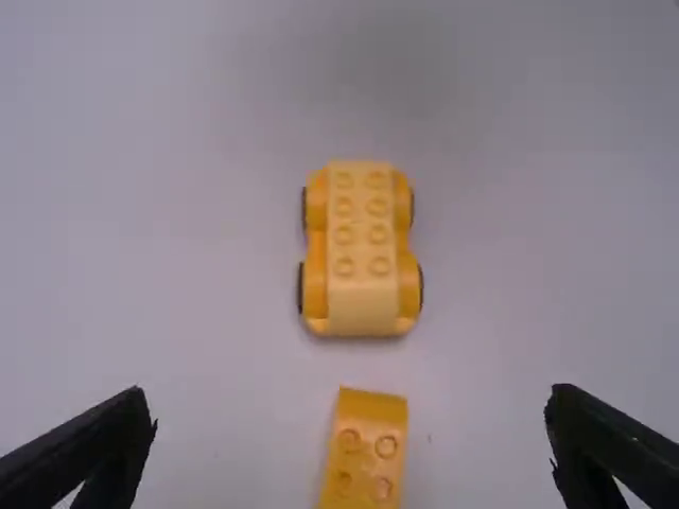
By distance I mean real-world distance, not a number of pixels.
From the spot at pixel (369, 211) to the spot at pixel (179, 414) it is 133 mm.
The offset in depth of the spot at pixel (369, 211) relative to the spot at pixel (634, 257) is -36 mm.
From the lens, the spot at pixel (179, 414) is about 196 mm away.
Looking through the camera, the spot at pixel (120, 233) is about 237 mm away.
